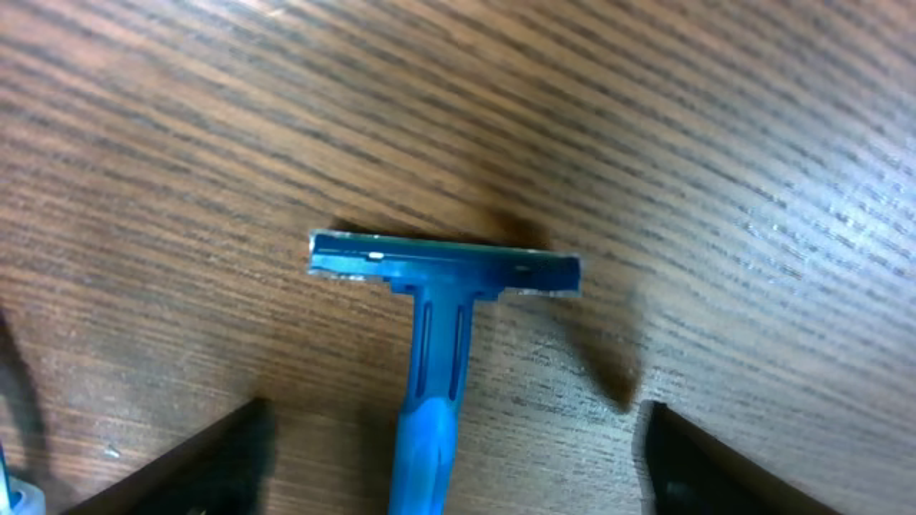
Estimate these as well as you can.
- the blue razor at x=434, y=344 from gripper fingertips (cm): 3.0
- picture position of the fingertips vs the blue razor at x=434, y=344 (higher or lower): lower
